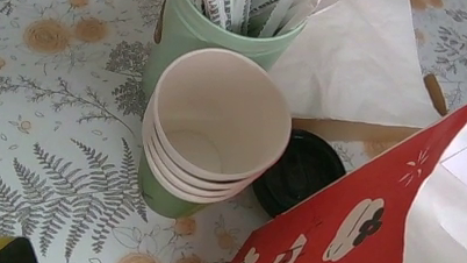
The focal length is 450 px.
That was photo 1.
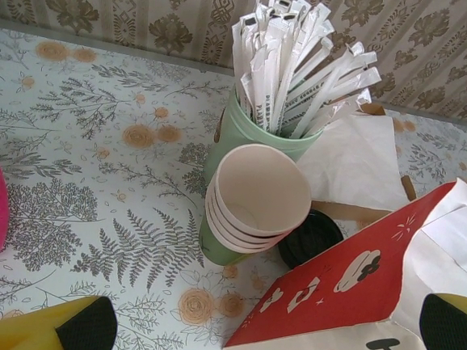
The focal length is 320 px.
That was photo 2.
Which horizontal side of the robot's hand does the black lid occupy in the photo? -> Right
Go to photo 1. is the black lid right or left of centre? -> Right
